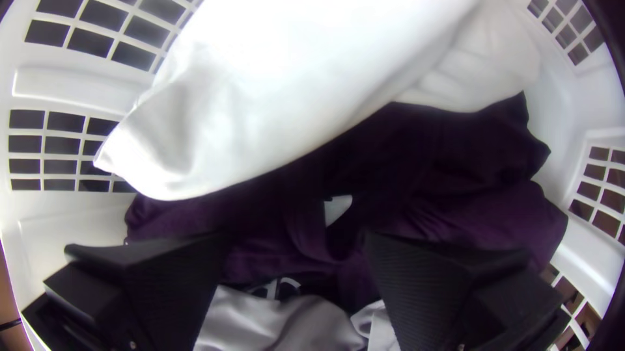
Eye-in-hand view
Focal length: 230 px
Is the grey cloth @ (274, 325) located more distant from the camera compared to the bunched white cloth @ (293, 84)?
Yes.

